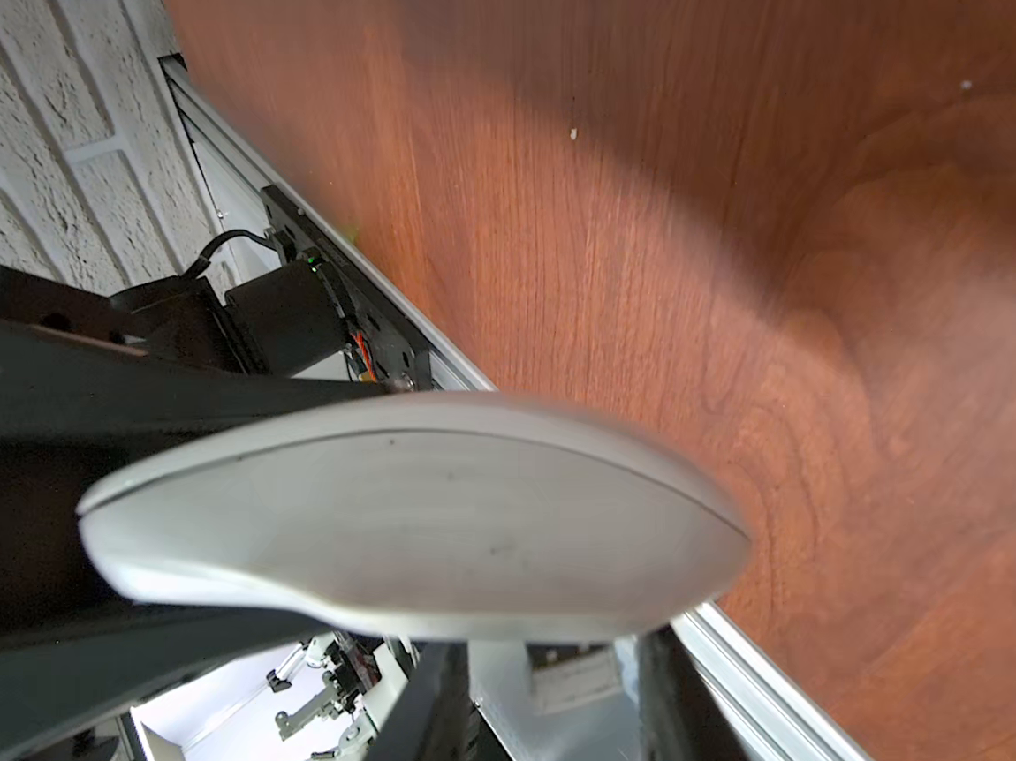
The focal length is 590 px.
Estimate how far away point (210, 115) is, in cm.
48.0
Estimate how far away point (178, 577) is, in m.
0.083
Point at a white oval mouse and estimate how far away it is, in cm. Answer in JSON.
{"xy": [409, 525], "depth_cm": 8.1}
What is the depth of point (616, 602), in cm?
8.0
